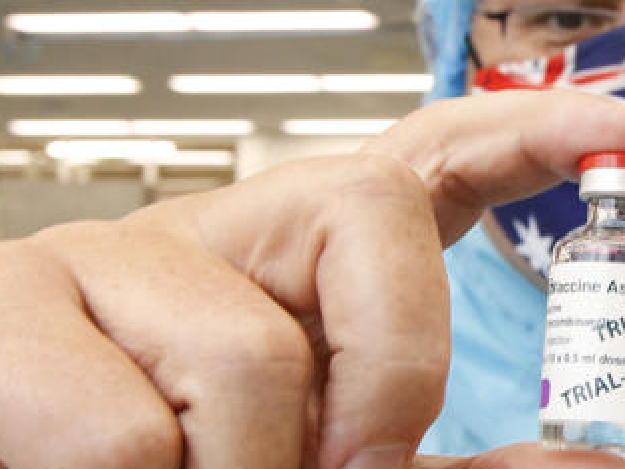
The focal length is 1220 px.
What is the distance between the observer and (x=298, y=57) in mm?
9517

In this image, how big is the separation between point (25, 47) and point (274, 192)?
938 cm

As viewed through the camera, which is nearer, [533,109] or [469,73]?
[533,109]

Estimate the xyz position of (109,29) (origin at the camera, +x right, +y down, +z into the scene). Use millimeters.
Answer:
(-1406, -1456, 9086)

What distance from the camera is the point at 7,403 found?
537 millimetres

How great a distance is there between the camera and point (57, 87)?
1083cm

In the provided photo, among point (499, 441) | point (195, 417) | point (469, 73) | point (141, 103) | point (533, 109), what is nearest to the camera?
point (195, 417)

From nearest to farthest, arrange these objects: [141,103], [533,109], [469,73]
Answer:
[533,109] < [469,73] < [141,103]

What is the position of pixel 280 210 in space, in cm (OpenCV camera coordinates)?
(-1, -1, 59)

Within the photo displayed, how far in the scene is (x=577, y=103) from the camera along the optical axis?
62 centimetres

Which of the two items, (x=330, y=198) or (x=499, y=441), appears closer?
(x=330, y=198)

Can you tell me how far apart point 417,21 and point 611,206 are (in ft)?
3.01

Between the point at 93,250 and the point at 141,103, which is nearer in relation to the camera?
the point at 93,250

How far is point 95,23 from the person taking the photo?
8.97m

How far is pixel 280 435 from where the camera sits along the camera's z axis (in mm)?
538

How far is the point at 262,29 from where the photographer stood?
28.8 ft

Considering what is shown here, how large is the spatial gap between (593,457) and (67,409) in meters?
0.26

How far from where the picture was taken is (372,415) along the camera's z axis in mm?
549

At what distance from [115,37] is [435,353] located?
8924 mm

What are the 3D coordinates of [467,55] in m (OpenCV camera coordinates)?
(0.17, -0.19, 1.32)

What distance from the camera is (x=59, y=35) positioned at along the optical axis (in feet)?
30.5

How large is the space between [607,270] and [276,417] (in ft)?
0.76

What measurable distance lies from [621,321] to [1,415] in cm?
33
